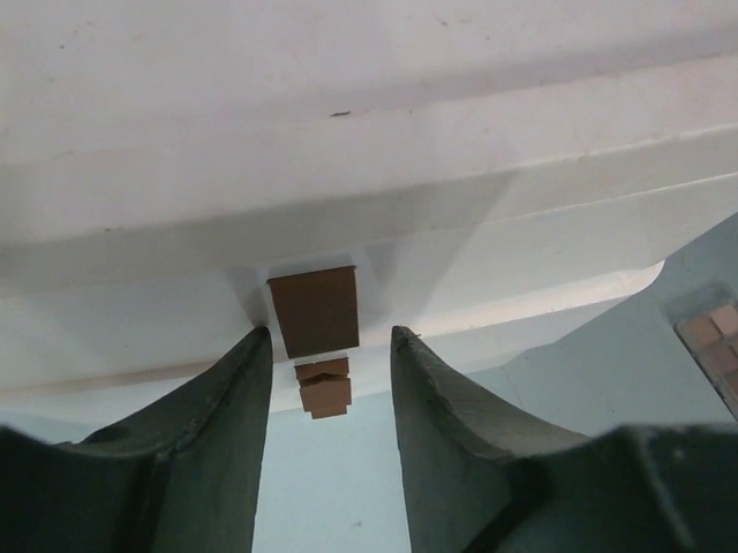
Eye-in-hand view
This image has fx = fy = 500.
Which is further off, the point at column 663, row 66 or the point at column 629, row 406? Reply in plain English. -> Of the point at column 663, row 66 and the point at column 629, row 406, the one sitting further away is the point at column 629, row 406.
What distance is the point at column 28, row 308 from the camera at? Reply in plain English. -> The distance between the lens and the point at column 28, row 308 is 11 cm.
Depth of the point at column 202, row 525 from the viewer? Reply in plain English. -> The camera sees the point at column 202, row 525 at a depth of 7 cm.
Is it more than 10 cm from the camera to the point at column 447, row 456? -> no
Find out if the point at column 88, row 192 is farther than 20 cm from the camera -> no
